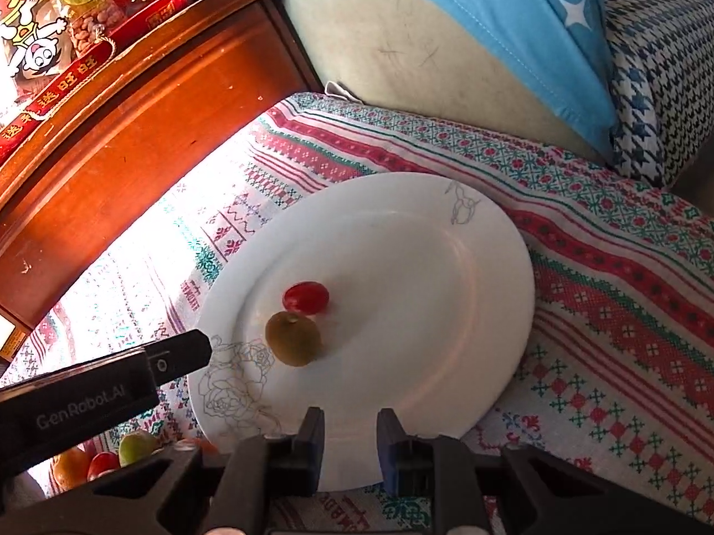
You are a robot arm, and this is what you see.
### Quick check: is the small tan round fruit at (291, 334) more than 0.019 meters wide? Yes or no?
yes

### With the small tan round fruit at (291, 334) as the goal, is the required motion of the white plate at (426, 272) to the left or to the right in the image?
left

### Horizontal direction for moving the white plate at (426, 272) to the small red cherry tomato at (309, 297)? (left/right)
left

